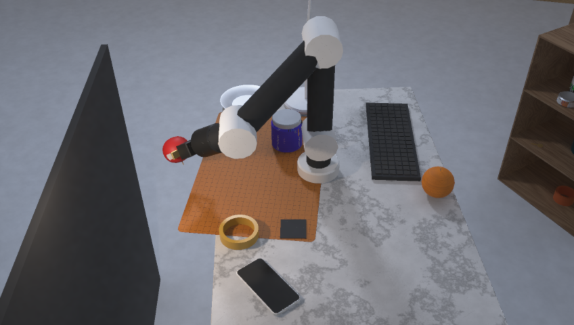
Prompt: So how far is the phone at column 268, row 286 from the spot at pixel column 531, row 256?
Response: Around 1.71 meters

Prompt: Which is closer to where the photo was taken from, the tile at column 293, row 229 or the keyboard at column 391, row 143?
Response: The tile

Prompt: What's the depth to the spot at pixel column 331, row 137?
Response: Around 1.48 meters

Prompt: How far back from the lens is the spot at pixel column 319, row 53?
Response: Around 1.33 meters

Prompt: The phone at column 268, row 286 vs the spot at pixel column 302, row 93: is the first one nearer the camera? (Y/N)
Response: Y

